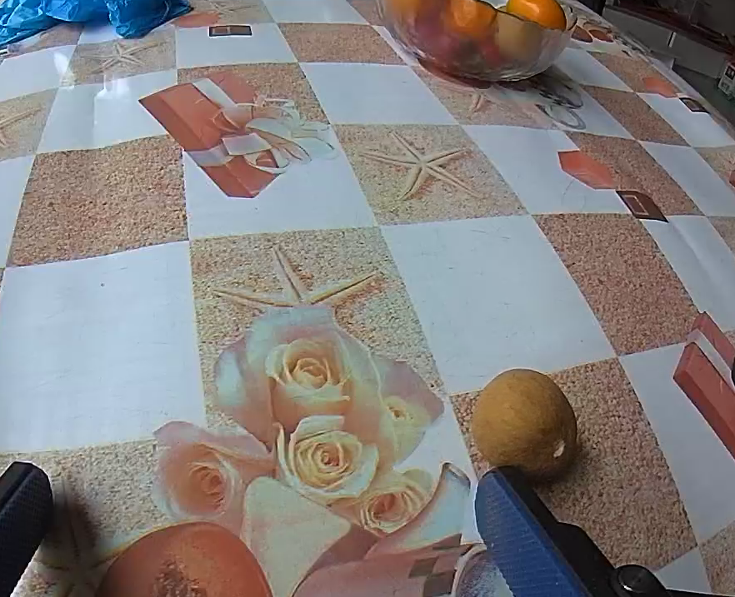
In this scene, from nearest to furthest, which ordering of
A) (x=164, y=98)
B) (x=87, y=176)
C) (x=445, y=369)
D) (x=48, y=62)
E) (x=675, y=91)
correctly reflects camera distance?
(x=445, y=369)
(x=87, y=176)
(x=164, y=98)
(x=48, y=62)
(x=675, y=91)

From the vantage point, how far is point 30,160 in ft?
0.565

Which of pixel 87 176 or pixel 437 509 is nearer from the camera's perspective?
pixel 437 509

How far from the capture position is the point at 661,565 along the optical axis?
4.38 inches

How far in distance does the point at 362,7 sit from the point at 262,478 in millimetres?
339

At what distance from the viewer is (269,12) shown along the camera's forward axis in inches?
11.97

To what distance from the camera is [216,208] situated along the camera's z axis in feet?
0.548

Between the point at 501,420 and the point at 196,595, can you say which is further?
the point at 501,420

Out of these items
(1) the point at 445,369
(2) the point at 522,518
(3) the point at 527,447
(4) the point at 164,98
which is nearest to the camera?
(2) the point at 522,518

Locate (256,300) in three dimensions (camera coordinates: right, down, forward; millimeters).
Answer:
(-32, 0, 145)

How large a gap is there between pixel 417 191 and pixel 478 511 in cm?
12.0

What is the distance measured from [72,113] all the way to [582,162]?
0.801 feet

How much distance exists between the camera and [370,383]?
13.4 cm

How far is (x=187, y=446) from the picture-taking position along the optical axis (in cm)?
11.3

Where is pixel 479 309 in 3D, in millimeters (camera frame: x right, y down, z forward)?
(35, 3, 158)

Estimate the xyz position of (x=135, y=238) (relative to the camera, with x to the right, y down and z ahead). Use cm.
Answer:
(-7.4, -2.0, 15.3)

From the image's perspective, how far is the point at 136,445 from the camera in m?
0.110

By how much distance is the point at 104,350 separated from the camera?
0.125m

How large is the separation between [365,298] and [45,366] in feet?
0.308

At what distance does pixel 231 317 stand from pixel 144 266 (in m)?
0.034

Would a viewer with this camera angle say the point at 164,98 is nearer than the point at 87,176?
No

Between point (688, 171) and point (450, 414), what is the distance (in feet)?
0.797

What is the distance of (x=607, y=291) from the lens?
17.5 centimetres
